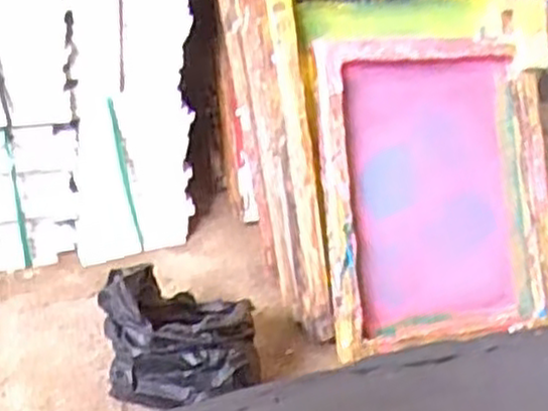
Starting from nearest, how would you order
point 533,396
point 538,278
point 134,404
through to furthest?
point 533,396, point 134,404, point 538,278

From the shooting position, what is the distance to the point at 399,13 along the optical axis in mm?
918

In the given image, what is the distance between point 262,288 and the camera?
1.029 metres

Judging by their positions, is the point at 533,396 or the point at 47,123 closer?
the point at 533,396

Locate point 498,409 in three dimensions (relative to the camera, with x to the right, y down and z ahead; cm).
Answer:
(22.0, 20.0, 75.3)

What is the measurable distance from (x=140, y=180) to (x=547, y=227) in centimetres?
53.4

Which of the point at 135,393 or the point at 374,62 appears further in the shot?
the point at 374,62

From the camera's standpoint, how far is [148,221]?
108.0 cm

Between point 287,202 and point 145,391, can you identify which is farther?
point 287,202

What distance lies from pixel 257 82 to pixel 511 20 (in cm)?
32.0

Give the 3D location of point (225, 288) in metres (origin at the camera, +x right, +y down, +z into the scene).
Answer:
(-0.066, 0.112, 1.034)

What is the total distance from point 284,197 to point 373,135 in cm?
12.9

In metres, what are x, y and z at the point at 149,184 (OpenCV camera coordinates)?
(-0.172, -0.029, 1.068)

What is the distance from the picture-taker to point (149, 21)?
95.4cm

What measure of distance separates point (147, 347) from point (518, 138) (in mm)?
511

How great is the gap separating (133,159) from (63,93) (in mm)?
135

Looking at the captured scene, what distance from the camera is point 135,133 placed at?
1012mm

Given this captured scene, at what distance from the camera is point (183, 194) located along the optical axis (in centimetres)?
109.3

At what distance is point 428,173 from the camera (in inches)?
36.76

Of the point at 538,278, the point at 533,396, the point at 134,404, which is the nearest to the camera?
the point at 533,396

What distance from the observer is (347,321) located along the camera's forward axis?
0.900 meters

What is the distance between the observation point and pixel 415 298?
3.085ft

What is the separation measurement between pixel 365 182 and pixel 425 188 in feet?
0.257
